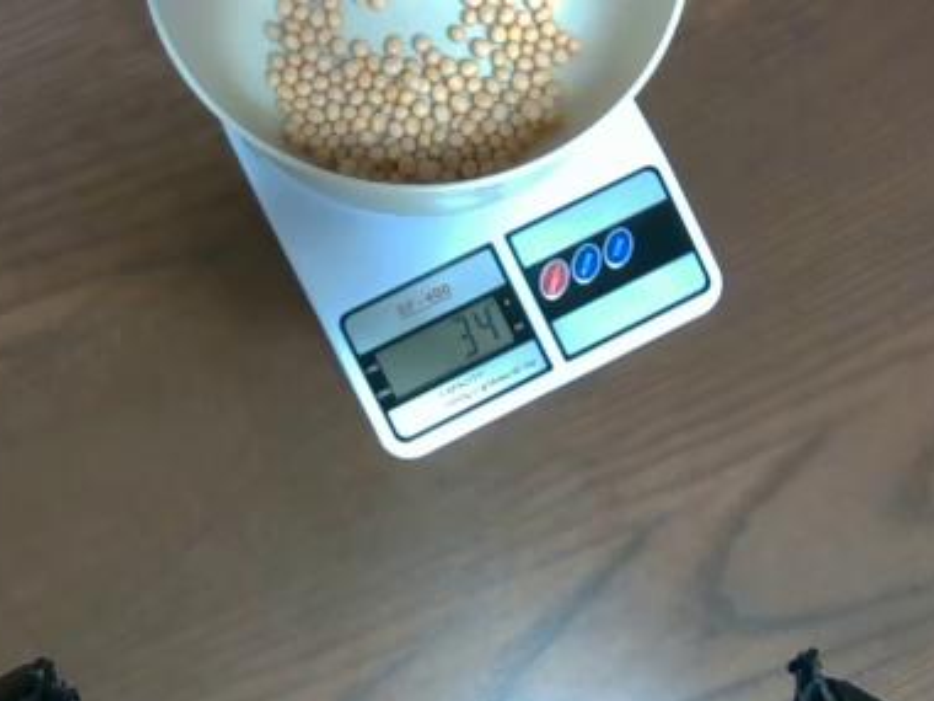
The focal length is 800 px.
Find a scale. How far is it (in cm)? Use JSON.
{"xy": [480, 303], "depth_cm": 31.3}
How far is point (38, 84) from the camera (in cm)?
33.8
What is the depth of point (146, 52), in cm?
34.1
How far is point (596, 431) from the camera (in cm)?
32.8
